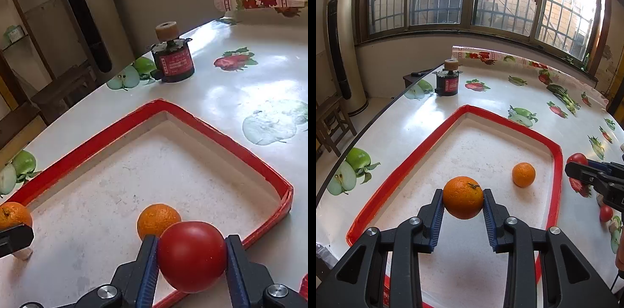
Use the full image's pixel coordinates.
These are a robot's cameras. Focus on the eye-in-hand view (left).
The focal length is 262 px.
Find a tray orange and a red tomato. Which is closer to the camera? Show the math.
Tray orange: at (158, 220), depth ≈ 18.8 cm
Red tomato: at (192, 256), depth ≈ 10.0 cm
Depths: 10.0 < 18.8
Closer to the camera: red tomato
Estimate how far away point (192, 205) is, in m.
0.23
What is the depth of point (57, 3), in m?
1.54
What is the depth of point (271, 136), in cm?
26.3
